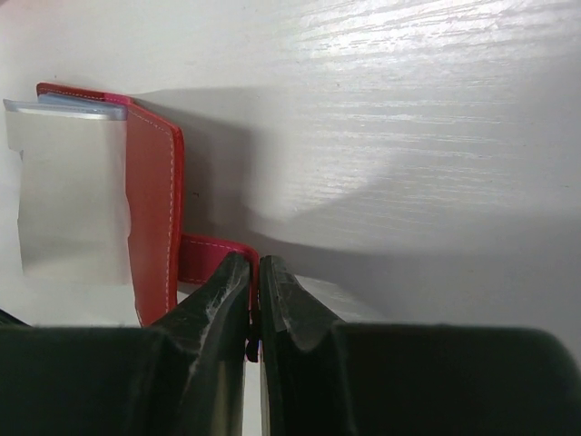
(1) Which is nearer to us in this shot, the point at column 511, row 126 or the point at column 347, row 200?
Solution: point at column 511, row 126
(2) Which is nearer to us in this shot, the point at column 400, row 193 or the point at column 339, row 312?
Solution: point at column 400, row 193
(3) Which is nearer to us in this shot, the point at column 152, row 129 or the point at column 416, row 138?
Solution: point at column 416, row 138
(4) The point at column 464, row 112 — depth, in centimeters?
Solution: 11.3
